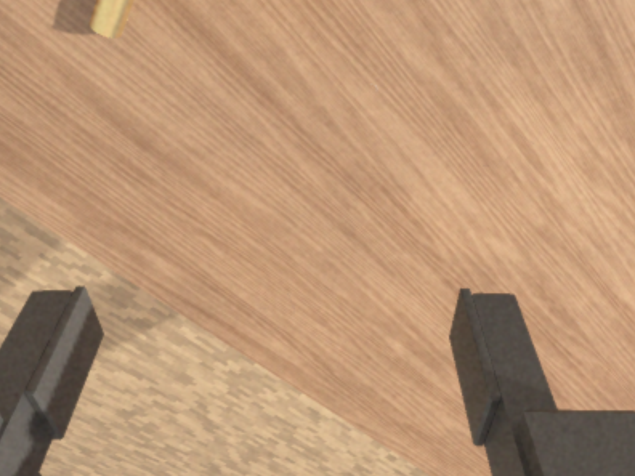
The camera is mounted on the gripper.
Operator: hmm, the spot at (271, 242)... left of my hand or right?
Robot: Left, judging by the image.
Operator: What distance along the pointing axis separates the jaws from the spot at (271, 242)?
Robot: Estimated 10.2cm.
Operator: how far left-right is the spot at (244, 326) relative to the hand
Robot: Best guess: 2.8cm left.
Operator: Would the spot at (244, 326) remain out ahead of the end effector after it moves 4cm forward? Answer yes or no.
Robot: yes
